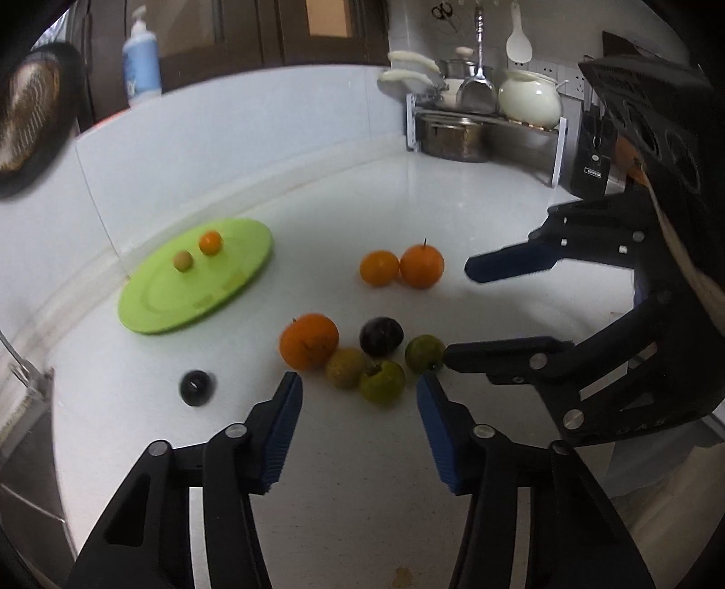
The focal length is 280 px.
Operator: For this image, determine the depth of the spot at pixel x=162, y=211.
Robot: 336 millimeters
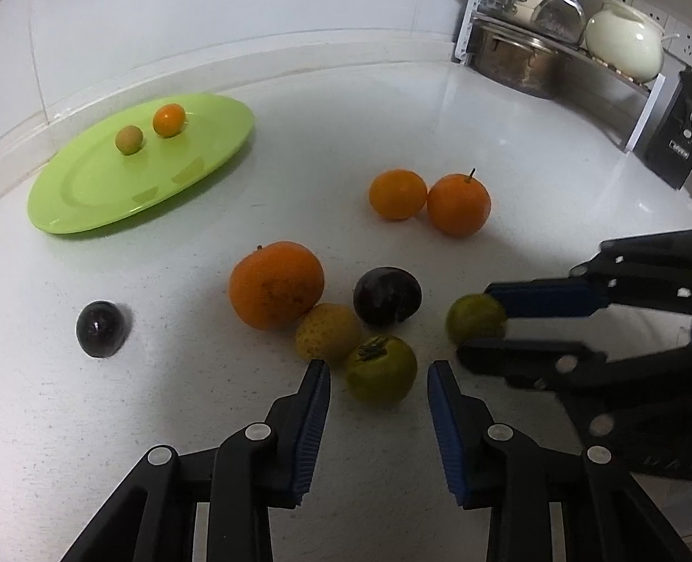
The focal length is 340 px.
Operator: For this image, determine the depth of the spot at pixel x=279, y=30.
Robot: 359 millimeters
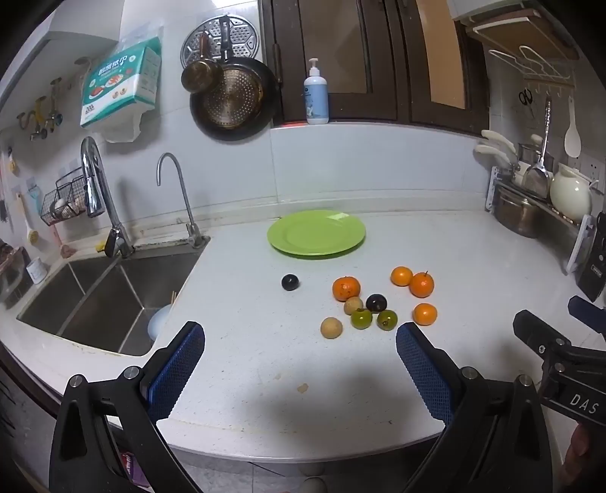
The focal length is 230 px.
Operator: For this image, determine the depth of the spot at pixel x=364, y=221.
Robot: 583 millimeters
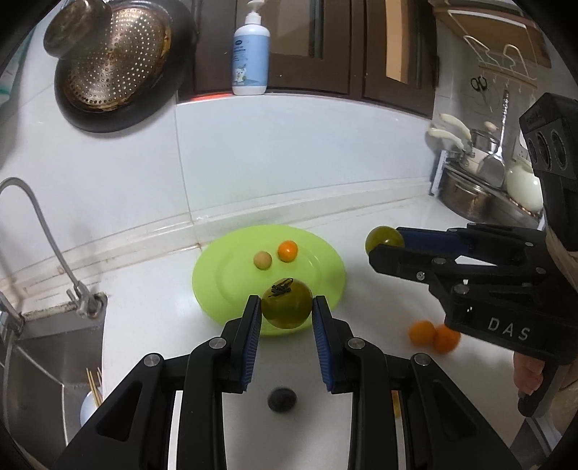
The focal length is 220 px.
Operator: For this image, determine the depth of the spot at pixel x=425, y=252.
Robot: 105 millimeters
